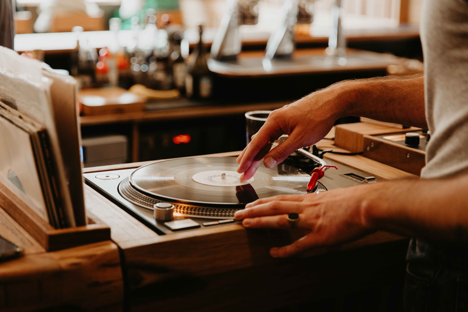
**Question:** How far back from the lens is the dark bottle located at <198, 73>?
A. 2.66 m
B. 1.51 m
**Answer:** A. 2.66 m

**Question:** Estimate the dark bottle located at <198, 73>'s real width, not how big it looks in the image.
A. 0.05 m
B. 0.08 m
**Answer:** B. 0.08 m

**Question:** How long is the dark bottle located at <198, 73>?
A. 0.26 m
B. 0.08 m
C. 0.17 m
D. 0.11 m
**Answer:** A. 0.26 m

**Question:** Find which of the turntable platter and the wooden box located at <358, 133> lies farther from the camera.
A. the wooden box
B. the turntable platter
**Answer:** A. the wooden box

**Question:** nearer the camera? the wooden tray or the glass tumbler
A. the glass tumbler
B. the wooden tray
**Answer:** A. the glass tumbler

